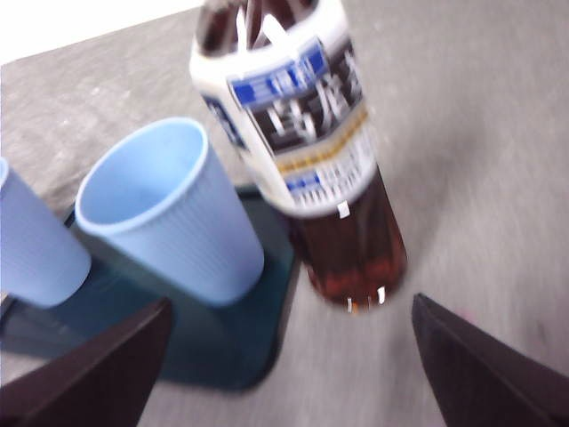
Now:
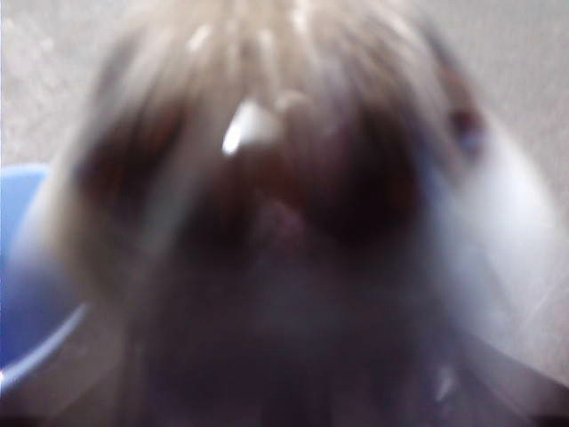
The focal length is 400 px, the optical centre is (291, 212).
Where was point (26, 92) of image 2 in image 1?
[121, 129]
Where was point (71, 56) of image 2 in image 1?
[145, 98]
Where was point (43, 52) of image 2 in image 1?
[124, 101]
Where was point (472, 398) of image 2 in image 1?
on the gripper
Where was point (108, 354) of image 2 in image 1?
on the gripper
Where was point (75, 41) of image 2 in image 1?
[144, 87]
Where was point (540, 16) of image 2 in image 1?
out of view
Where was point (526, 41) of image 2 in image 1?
out of view
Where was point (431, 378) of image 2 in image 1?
on the gripper
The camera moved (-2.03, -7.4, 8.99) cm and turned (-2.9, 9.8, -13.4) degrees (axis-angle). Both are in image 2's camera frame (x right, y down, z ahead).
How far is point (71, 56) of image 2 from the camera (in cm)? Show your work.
Match in image 1: (145, 98)
Lens distortion: small
Without the rotation = (145, 98) rotated by (2.9, -9.8, 13.4) degrees = (96, 24)
Shift in y = 24 − 56 = -32 px
Pixels from centre = 24 − 212 = -188 px
Depth = (focal length × move down − pixels from centre × move ahead) ÷ shift = (400 × (-7.4) − (-188) × 8.99) ÷ (-32) = (-2960 − (-1690.12)) ÷ (-32) = -1269.88 ÷ (-32) = 39.7 cm
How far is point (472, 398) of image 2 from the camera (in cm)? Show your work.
Match in image 1: it moves with the camera, so can't triangulate
Estimated depth ≈ 8.6 cm
